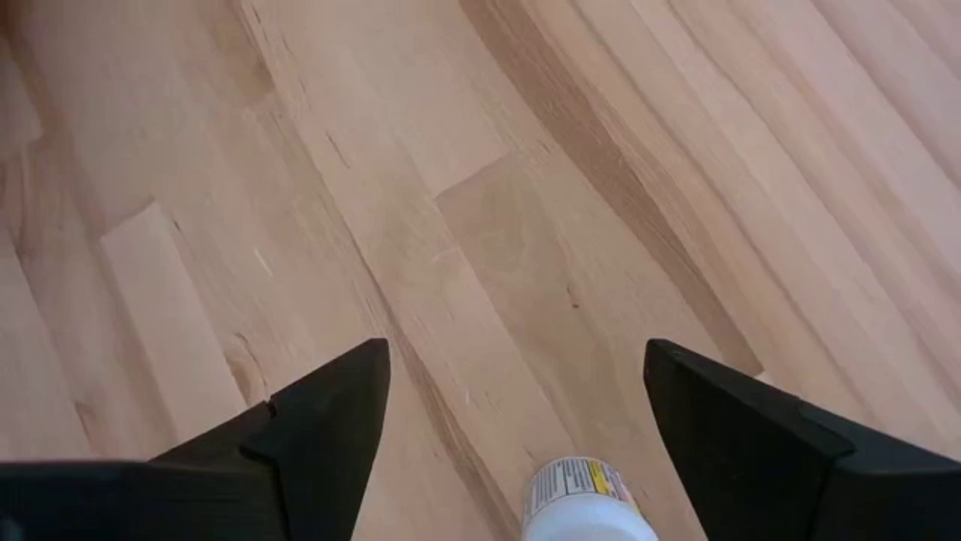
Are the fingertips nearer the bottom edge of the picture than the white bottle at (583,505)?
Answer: no
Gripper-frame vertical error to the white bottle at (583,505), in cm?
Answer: down by 7.6 cm
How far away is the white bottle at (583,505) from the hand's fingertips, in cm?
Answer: 8.6 cm
